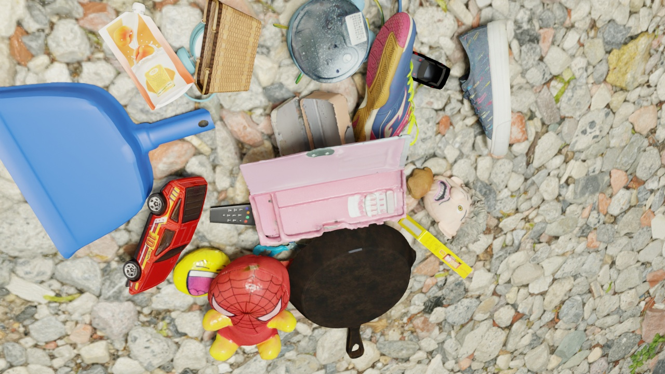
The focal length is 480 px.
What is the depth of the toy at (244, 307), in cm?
76.8
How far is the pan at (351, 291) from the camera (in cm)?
85.1
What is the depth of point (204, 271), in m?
0.747
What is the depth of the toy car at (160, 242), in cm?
69.5
